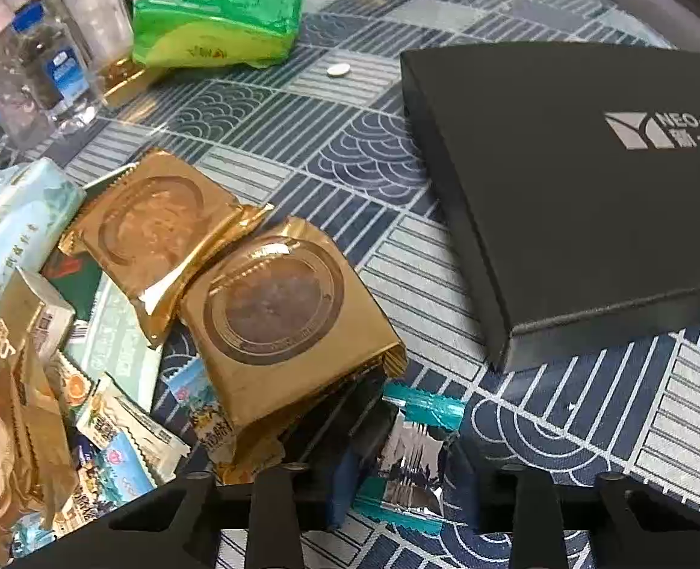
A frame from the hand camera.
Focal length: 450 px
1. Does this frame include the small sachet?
Yes.
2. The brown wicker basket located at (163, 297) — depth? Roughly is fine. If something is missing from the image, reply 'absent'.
absent
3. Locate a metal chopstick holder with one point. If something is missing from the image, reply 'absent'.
absent
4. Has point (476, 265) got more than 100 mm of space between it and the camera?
Yes.
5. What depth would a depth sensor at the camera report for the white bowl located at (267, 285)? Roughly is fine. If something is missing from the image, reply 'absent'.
absent
